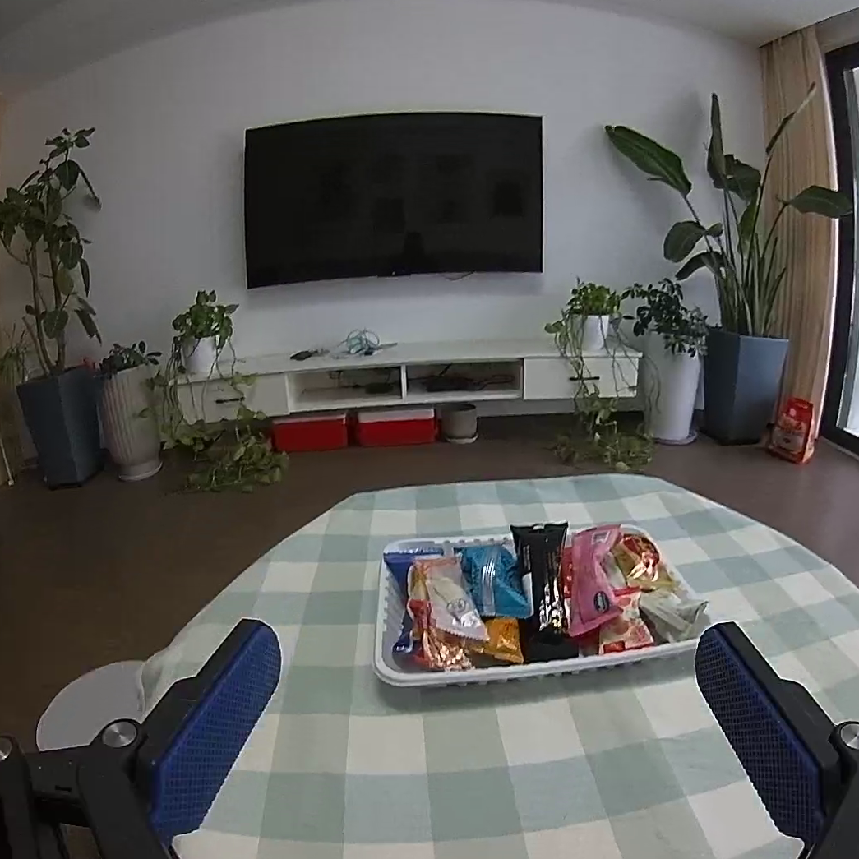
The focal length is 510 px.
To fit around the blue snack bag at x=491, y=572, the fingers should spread 4.7 centimetres.
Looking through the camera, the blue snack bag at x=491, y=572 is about 41.6 centimetres away.
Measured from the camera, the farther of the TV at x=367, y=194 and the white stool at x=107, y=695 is the TV.
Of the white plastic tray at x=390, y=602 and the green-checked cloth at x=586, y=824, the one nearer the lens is the green-checked cloth.
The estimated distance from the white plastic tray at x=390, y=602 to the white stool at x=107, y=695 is 46.4 centimetres.
